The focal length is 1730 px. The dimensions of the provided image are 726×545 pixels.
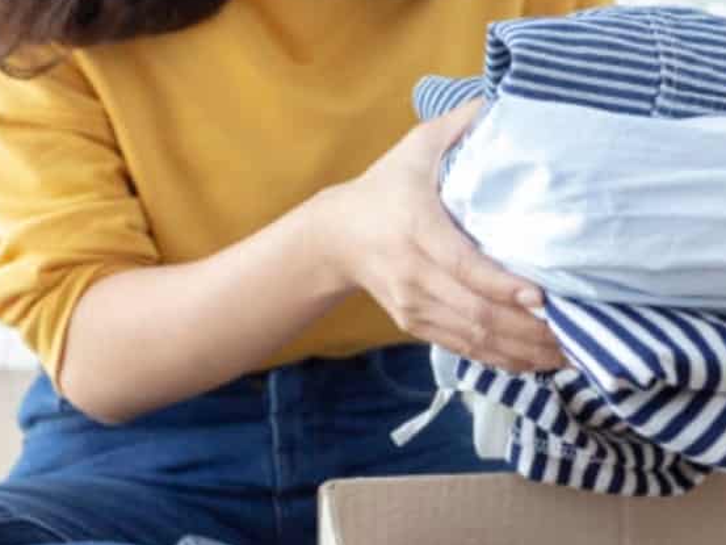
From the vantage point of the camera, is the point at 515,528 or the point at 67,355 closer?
the point at 515,528

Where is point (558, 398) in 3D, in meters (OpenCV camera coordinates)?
(0.08, 0.05, 0.75)

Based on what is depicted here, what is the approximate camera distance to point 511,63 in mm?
718

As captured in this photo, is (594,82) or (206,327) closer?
(594,82)

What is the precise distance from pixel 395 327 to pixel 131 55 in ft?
0.79

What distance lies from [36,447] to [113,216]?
0.64ft

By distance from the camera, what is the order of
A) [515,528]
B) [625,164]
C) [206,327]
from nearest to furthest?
[625,164]
[515,528]
[206,327]

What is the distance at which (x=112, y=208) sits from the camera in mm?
1063

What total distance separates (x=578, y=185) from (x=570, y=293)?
52mm

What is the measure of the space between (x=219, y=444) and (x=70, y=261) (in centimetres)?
15

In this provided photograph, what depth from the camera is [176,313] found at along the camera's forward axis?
968mm

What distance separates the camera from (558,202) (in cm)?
66

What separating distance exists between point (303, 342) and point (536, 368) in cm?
37

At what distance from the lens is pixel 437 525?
2.51 ft

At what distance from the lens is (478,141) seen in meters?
0.70

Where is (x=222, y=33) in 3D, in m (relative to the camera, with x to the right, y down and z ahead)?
(-0.09, -0.15, 1.08)

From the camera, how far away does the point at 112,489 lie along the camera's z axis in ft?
3.53

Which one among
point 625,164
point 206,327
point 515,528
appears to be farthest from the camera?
point 206,327

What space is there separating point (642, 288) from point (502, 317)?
8 cm

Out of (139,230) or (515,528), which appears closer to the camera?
(515,528)

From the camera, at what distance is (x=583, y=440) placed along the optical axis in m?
0.75

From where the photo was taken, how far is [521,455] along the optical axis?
763 mm

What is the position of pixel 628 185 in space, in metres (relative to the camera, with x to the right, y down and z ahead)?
(0.10, -0.03, 0.64)
